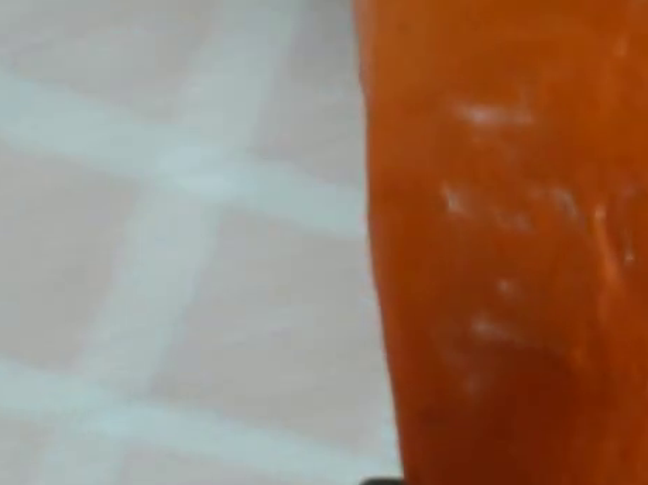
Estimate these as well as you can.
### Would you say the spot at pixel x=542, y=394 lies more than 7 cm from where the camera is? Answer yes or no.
yes

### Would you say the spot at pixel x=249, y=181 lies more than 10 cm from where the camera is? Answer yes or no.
yes

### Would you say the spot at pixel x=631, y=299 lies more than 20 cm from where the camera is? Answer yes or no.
no

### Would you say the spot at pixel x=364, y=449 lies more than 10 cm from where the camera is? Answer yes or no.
yes

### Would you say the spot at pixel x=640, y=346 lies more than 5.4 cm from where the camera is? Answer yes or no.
yes

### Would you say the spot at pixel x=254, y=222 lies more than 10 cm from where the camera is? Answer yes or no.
yes

